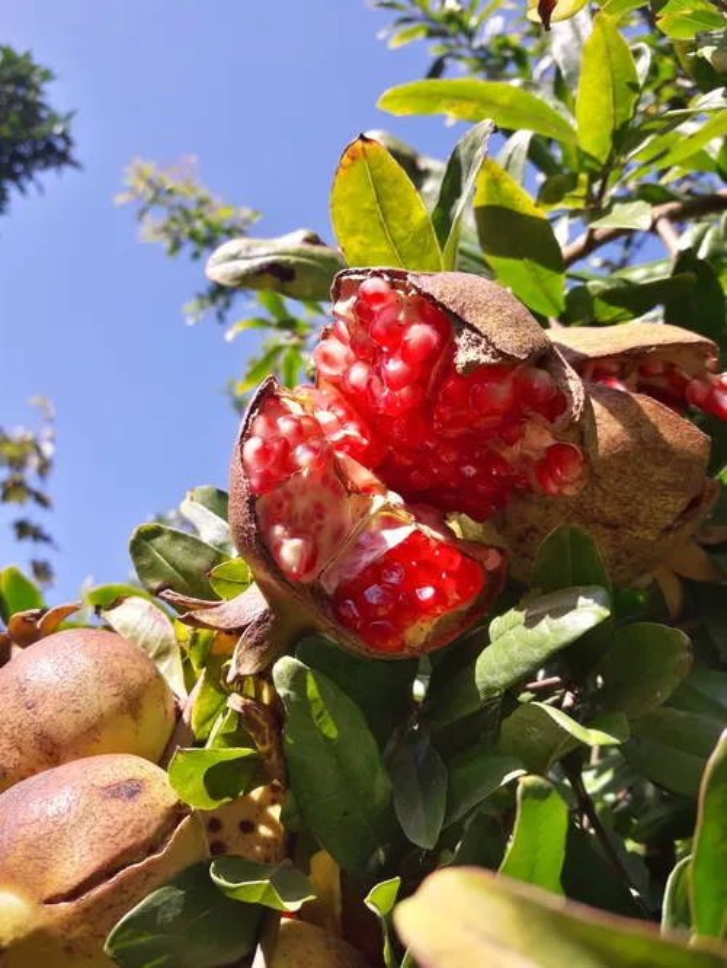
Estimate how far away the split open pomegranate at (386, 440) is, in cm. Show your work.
Opposite edges: (401, 270), (401, 657)
Real span ≈ 8.7 cm
Span in the image = 657 - 270 = 387 px
Focal length ≈ 890 px
Distance = focal length * real span / span in the image = 890 * 8.7 / 387 = 20.0 cm
